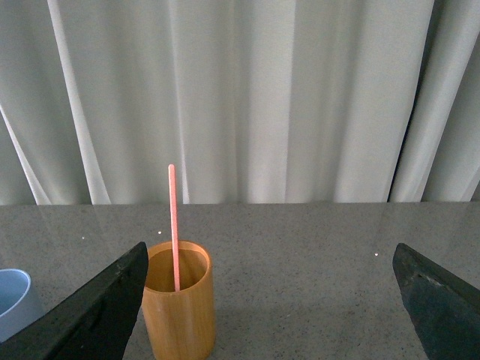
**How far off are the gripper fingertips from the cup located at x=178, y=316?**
23.6 cm

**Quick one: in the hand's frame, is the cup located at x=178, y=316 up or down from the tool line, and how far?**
19.4 cm down

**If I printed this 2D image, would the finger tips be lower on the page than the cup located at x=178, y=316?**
no

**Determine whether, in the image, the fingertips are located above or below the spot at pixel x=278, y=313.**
above

